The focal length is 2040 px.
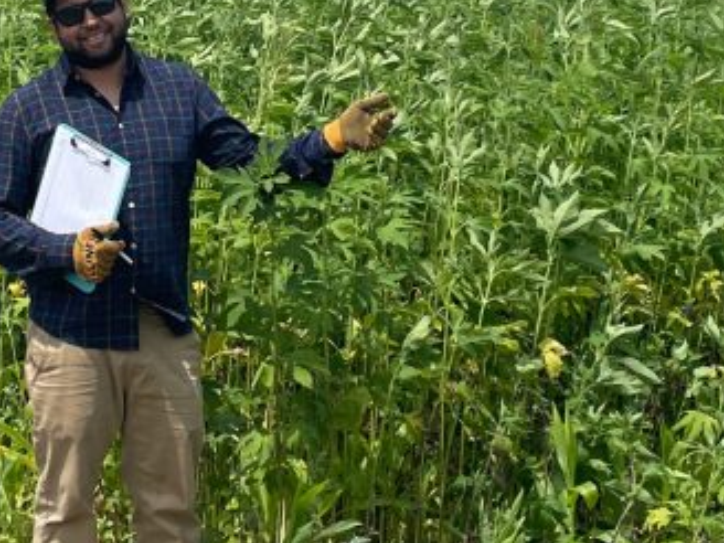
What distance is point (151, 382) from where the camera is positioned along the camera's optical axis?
4.80 meters

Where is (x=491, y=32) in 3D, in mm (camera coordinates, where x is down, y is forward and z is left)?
(-839, 7174, -450)

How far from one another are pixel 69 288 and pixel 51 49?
7.68 feet

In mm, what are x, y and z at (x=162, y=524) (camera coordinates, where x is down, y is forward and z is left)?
(614, 4929, 486)

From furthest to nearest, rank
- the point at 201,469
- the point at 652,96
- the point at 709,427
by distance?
the point at 652,96
the point at 201,469
the point at 709,427

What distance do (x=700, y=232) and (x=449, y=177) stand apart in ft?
2.15

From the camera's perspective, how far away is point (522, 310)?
5.36 m

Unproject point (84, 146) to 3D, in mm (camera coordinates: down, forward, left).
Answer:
(-286, 4647, 635)

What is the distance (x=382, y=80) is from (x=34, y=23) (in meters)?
1.53

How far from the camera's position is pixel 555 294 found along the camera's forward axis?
5.23 meters

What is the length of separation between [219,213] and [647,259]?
1175 millimetres

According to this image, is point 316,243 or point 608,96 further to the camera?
point 608,96

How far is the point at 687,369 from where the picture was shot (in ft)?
18.5

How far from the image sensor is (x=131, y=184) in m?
4.73

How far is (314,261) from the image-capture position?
4.86m

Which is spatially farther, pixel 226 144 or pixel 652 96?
pixel 652 96

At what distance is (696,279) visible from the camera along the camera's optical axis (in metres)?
5.69

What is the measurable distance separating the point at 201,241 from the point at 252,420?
532mm

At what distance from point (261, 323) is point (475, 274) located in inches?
24.4

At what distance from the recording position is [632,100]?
6.41 meters

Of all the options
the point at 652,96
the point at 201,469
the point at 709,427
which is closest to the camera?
the point at 709,427

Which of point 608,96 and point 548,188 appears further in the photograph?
point 608,96

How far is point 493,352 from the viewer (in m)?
5.38
